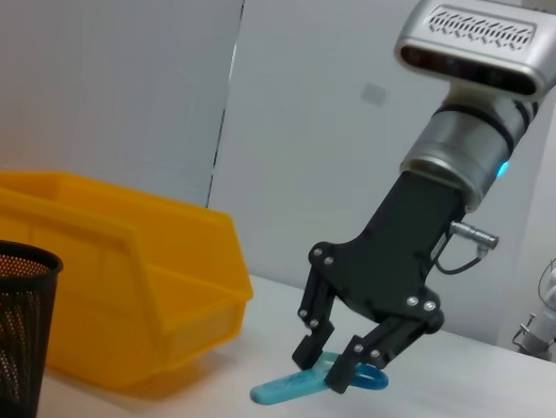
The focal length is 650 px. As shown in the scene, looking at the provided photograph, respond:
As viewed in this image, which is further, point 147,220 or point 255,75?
point 255,75

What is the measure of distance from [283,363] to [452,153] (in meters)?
0.27

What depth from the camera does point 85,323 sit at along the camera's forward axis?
443mm

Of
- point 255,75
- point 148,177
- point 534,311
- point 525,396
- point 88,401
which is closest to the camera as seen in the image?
point 88,401

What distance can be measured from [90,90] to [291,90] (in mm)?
301

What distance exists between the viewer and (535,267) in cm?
227.0

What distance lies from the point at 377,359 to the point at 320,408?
0.509ft

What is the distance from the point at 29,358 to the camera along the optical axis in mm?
341

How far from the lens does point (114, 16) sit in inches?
24.72

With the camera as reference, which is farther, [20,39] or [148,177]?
[148,177]

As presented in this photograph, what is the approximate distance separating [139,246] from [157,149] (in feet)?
1.14

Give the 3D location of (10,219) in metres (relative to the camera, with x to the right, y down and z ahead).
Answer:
(-0.191, 0.007, 0.459)

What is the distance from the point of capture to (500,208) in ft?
2.55

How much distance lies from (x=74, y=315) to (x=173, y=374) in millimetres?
96

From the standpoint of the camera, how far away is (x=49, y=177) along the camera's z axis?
0.58 m

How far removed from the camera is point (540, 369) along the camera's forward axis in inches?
27.60

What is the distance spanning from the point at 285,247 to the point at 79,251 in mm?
445

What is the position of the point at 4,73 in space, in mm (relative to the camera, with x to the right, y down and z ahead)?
(-220, -110, 522)

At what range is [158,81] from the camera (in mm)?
720

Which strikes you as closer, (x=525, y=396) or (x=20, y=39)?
(x=20, y=39)

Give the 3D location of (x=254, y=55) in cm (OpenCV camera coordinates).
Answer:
(-3.2, -20.2, 85.6)

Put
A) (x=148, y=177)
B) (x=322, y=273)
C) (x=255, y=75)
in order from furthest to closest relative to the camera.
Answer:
(x=255, y=75) → (x=148, y=177) → (x=322, y=273)

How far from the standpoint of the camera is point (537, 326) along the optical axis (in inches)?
75.90
